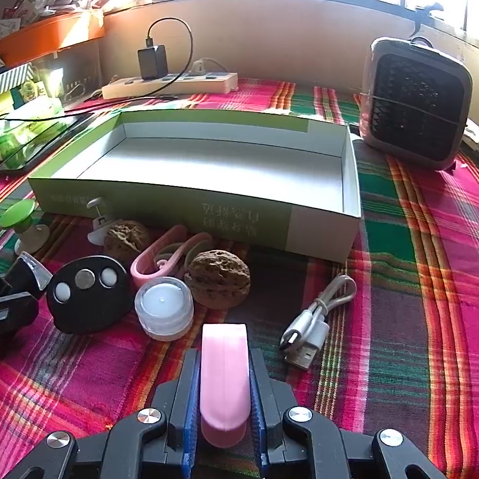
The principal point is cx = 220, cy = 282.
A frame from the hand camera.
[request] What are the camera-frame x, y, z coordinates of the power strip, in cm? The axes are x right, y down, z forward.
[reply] (-1.2, -32.3, 40.5)
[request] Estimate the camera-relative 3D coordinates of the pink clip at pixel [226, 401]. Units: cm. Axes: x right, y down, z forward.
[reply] (0.2, 4.1, 9.8)
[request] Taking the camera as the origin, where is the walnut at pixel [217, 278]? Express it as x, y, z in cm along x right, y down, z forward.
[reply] (-0.1, -0.2, 13.7)
